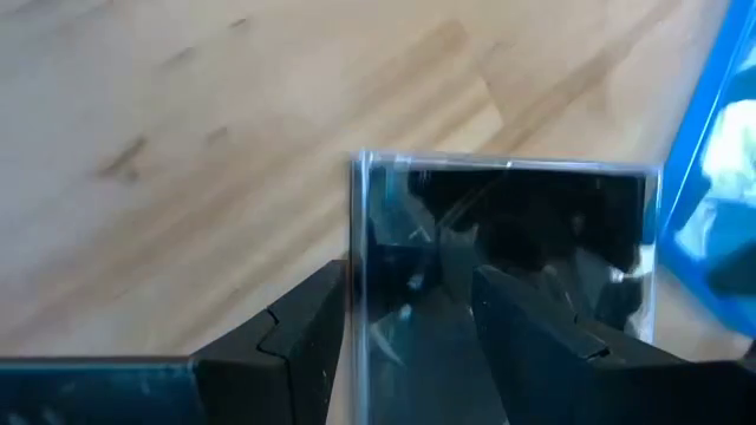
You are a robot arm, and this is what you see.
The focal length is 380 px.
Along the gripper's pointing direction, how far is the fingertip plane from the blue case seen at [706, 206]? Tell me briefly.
Roughly 9.5 cm ahead of the tips.
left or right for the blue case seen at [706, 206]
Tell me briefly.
It's right for the blue case seen at [706, 206].
